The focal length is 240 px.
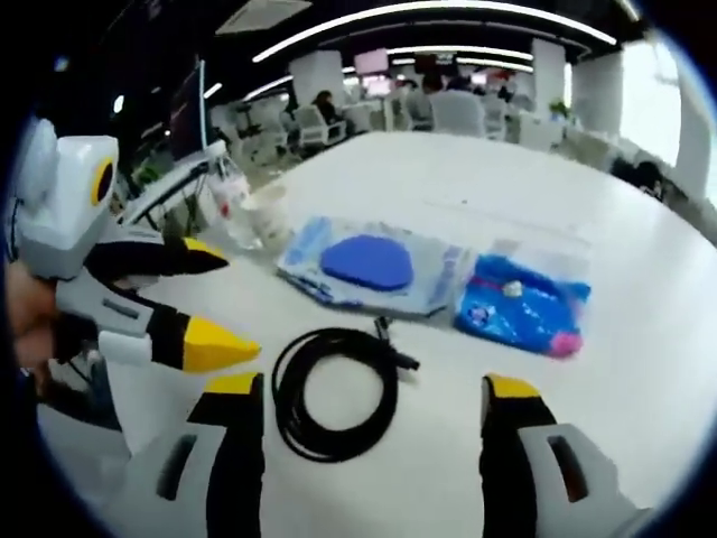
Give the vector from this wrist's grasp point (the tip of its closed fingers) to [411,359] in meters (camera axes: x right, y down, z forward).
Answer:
(0.020, 0.009, 0.040)

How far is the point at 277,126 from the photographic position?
321.3 cm

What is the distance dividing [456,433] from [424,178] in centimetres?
44.8

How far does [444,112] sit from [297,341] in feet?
6.931

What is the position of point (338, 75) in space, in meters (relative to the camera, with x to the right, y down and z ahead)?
(-0.583, -3.743, 3.326)

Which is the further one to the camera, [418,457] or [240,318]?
[240,318]

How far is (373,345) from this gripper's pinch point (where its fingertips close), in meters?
0.062

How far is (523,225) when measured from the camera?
30.1cm

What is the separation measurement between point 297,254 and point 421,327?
17.6 centimetres

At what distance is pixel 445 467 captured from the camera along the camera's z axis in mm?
119

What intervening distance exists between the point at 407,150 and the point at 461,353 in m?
0.614

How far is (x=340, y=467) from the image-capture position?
0.129m

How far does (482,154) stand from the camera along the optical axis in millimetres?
564

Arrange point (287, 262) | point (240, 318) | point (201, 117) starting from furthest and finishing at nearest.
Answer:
point (201, 117), point (287, 262), point (240, 318)

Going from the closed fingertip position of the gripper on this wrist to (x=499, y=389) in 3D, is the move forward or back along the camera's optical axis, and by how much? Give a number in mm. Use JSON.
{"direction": "back", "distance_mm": 44}

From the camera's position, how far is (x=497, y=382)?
8.8 centimetres

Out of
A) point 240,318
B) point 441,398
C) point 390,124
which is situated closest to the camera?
point 441,398

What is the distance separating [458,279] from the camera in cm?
21.0

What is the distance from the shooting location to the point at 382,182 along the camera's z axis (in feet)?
1.516

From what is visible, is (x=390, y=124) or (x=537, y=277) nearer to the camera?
(x=537, y=277)

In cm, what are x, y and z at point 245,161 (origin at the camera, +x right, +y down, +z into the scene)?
(-231.2, -207.7, 365.9)

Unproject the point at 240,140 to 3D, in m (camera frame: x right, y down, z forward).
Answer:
(-2.494, -2.554, 3.568)

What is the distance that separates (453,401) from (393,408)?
47 millimetres

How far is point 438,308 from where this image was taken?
19.8 centimetres

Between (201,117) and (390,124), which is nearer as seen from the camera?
(201,117)

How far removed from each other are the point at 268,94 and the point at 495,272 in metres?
5.401

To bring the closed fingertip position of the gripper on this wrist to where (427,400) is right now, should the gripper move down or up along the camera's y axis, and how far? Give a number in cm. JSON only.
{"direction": "down", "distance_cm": 4.3}
